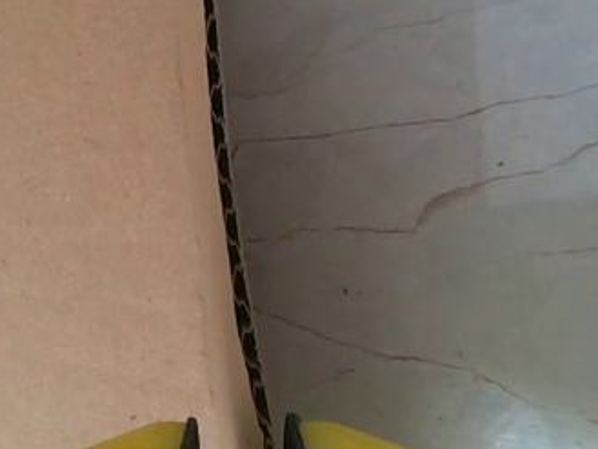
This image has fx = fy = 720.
- Need depth of point (362, 100) from the camera.
- The camera is separated from point (362, 100) by 11.0 cm.
- Need depth of point (173, 399) from the camera.
- The camera is separated from point (173, 399) by 13.9 cm.
- Need depth of point (291, 219) from the camera.
- The camera is separated from point (291, 219) by 12.1 cm.
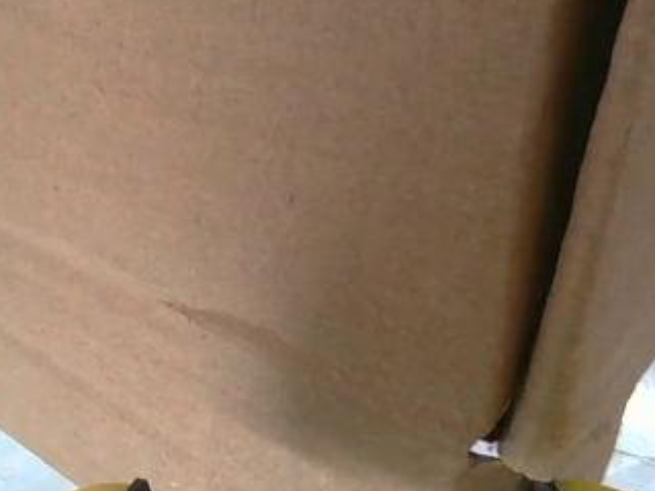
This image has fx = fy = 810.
- Need depth of point (289, 485) from the camera.
- The camera is separated from point (289, 485) by 10.4 cm.
- Need depth of point (555, 246) from the camera.
- The camera is separated from point (555, 246) by 7.3 cm.
- Need depth of point (103, 238) from the camera.
- The camera is separated from point (103, 238) by 11.2 cm.
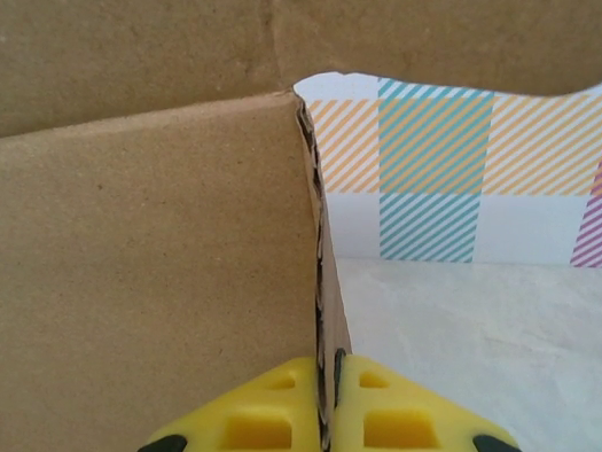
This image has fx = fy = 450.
- Need depth of point (523, 228) from the camera.
- The camera is separated from point (523, 228) by 39.3 cm.
- Need depth of point (385, 145) from the camera.
- The camera is separated from point (385, 145) by 37.2 cm.
- Need depth of point (476, 428) from the camera.
- The camera is separated from point (476, 428) by 6.2 cm.
